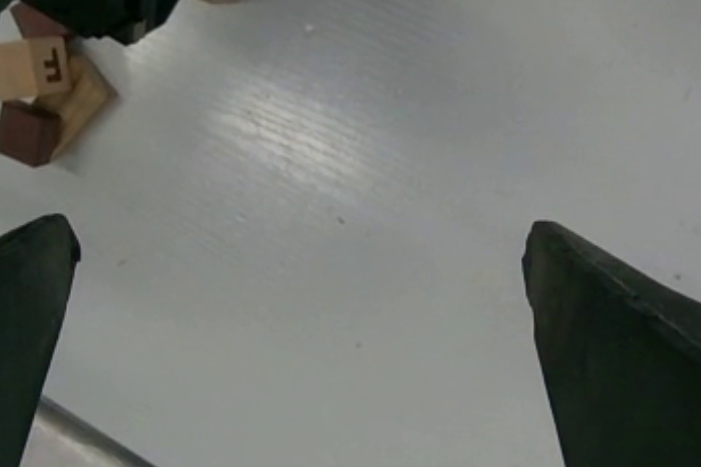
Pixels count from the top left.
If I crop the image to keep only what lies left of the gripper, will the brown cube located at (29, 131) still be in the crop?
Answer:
Yes
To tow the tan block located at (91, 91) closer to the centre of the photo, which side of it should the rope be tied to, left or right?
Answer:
Right
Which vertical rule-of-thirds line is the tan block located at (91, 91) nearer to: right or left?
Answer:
Left
